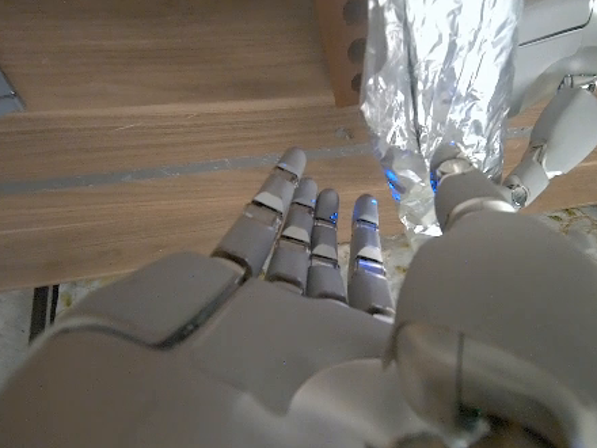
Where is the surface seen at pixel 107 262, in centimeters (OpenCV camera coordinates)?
(-31.3, 6.2, 58.4)

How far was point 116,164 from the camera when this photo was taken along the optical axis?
38.7cm

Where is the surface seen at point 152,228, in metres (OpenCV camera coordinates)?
(-0.211, 0.007, 0.504)

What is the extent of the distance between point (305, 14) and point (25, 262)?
55.6cm

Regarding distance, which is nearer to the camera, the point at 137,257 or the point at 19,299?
the point at 137,257

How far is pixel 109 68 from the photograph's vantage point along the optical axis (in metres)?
0.293

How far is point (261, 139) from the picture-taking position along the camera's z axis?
1.206ft

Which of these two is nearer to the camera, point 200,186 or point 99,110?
point 99,110

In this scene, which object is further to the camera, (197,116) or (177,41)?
(197,116)

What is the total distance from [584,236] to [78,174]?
2.841 ft

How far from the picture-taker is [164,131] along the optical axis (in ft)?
1.151

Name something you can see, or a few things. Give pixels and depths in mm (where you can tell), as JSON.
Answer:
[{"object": "foil", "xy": [440, 71]}, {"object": "wooden block", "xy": [339, 38], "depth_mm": 234}]

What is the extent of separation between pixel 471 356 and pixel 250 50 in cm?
29.4

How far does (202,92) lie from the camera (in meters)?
0.315

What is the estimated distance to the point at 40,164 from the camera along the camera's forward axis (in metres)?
0.380

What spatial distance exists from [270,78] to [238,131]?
0.074m

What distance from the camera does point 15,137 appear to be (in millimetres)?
349

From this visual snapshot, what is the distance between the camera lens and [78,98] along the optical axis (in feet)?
1.036
